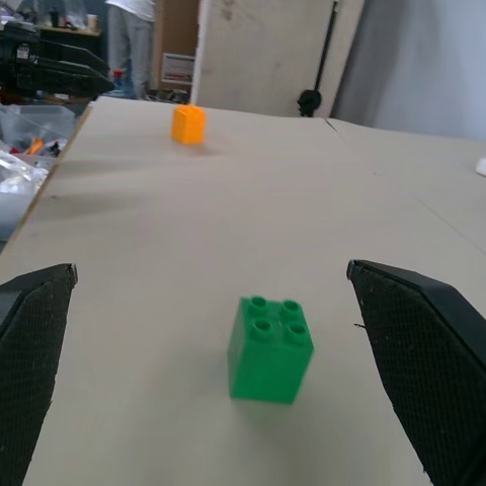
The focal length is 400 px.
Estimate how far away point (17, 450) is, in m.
0.068
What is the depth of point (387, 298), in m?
0.086
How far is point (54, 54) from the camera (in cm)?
33.6
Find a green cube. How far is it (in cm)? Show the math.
Position in the image: (270, 347)
Opposite edges: (264, 400), (276, 301)
Size in pixels = √((276 − 264)² + (400 − 301)²) = 100 px
Physical size ≈ 4.7 cm
Depth = focal length × physical size / size in pixels = 400 × 4.7 / 100 = 18.8 cm
